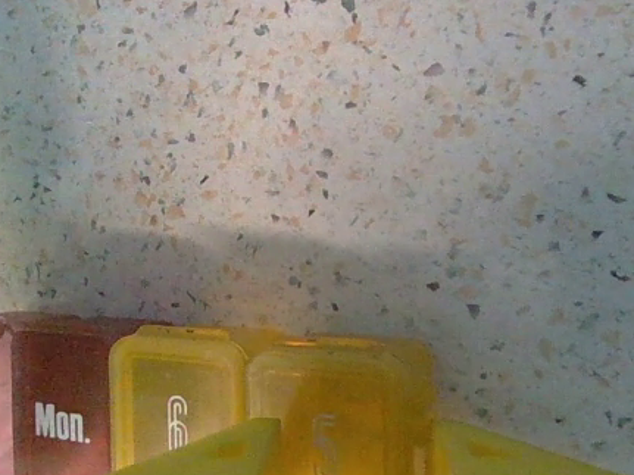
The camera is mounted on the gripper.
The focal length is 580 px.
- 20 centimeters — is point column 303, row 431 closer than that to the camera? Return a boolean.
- True
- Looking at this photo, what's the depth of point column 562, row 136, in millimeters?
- ~97 millimeters
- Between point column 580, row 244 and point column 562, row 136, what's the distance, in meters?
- ~0.02 meters
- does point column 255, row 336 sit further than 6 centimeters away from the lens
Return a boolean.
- True
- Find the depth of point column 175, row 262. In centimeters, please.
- ~13 centimeters
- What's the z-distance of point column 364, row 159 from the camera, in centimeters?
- ~11 centimeters
